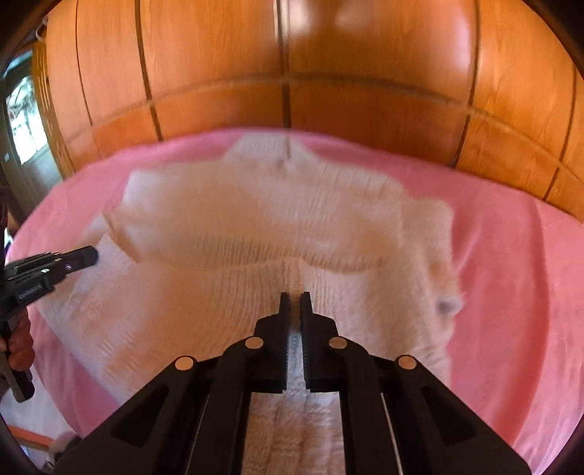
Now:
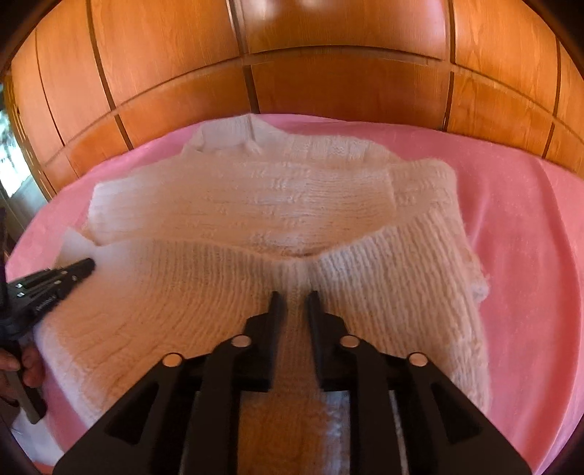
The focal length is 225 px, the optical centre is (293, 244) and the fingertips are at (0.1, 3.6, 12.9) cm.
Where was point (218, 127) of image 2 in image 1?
[258, 142]
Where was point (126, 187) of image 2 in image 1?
[165, 180]
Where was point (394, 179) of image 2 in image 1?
[403, 212]
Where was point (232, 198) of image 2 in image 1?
[264, 209]
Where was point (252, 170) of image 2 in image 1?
[285, 187]
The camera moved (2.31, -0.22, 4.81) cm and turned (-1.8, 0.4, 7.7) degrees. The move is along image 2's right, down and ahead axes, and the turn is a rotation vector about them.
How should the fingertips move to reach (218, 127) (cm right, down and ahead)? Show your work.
In image 1: (258, 142)
Lens distortion: too large to triangulate
Depth by eye ~ 25.9 cm
Right of the camera ~ -10.0 cm
Down from the camera ~ -15.6 cm
From the fingertips = (right, down, depth) - fingertips = (-10.0, -15.6, 25.9) - (0.1, 3.6, 12.9) = (-10.1, -19.2, 13.0) cm
Between the fingers? no
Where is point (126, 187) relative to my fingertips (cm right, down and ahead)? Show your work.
In image 1: (165, 180)
Lens distortion: too large to triangulate
Depth by eye ~ 22.6 cm
Right of the camera ~ -21.6 cm
Down from the camera ~ -7.5 cm
From the fingertips = (right, down, depth) - fingertips = (-21.6, -7.5, 22.6) - (0.1, 3.6, 12.9) = (-21.7, -11.1, 9.7) cm
Between the fingers? no
